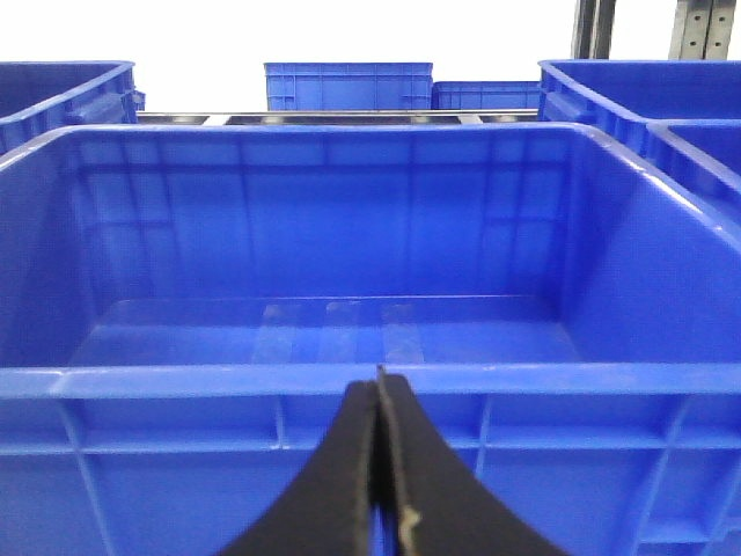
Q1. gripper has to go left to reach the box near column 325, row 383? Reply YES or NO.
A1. YES.

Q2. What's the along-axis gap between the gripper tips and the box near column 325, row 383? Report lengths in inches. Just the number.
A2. 2.3

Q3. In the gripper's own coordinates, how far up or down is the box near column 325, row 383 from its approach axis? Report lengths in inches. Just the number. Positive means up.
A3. -1.1

